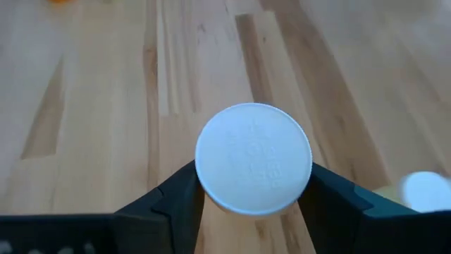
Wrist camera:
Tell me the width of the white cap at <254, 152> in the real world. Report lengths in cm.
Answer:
About 4.2 centimeters.
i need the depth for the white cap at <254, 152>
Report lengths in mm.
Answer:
The camera is 83 millimeters from the white cap at <254, 152>.
